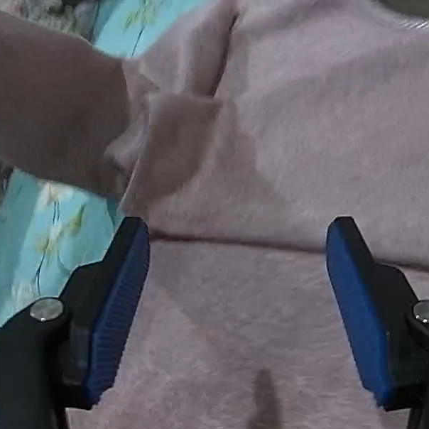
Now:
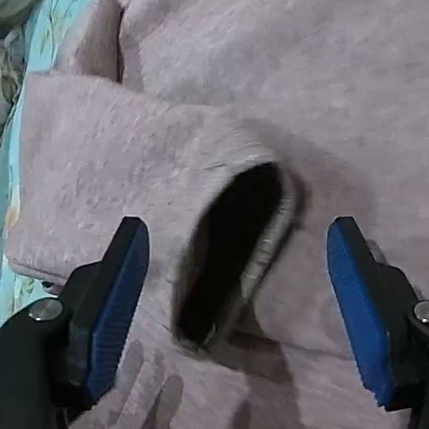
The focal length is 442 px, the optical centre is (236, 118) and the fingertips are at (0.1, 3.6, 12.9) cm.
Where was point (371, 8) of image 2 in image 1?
out of view
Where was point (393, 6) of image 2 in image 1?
out of view
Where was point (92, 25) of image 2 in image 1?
[211, 15]
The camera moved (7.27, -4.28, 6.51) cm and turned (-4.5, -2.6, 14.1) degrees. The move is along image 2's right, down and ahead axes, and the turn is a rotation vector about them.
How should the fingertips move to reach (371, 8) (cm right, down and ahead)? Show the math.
In image 1: out of view, so can't triangulate
Depth ~ 14.5 cm
Right of the camera ~ 4.7 cm
Down from the camera ~ -3.8 cm
From the fingertips = (right, down, depth) - fingertips = (4.7, -3.8, 14.5) - (0.1, 3.6, 12.9) = (4.6, -7.4, 1.6) cm
Between the fingers? no
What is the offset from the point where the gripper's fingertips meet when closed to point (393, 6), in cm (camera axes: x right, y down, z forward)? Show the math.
In image 1: out of view, so can't triangulate
Depth ~ 13.8 cm
Right of the camera ~ 5.2 cm
Down from the camera ~ -3.8 cm
From the fingertips = (right, down, depth) - fingertips = (5.2, -3.8, 13.8) - (0.1, 3.6, 12.9) = (5.1, -7.4, 0.9) cm
Between the fingers? no
